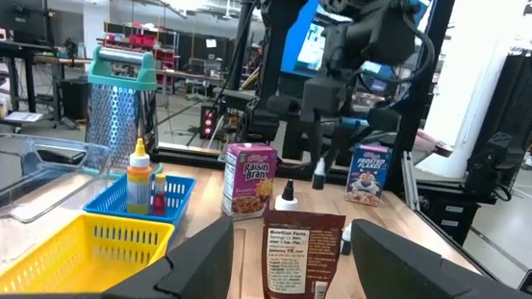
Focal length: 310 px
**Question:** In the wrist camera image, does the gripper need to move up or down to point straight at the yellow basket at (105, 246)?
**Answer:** down

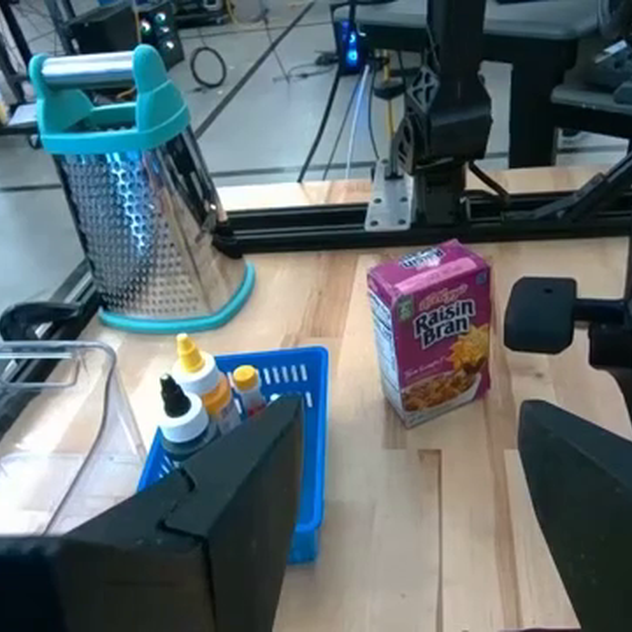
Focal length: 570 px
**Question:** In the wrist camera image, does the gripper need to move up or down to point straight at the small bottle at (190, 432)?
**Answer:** down

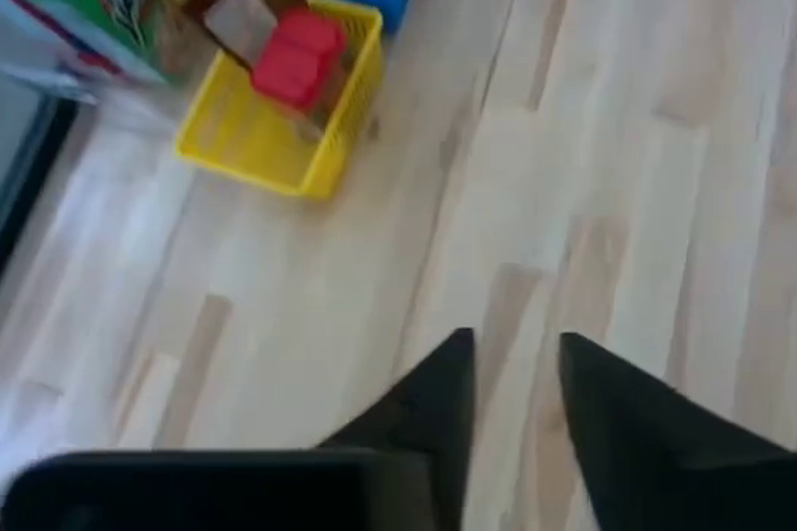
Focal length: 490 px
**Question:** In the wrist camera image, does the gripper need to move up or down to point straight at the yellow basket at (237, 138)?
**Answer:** up

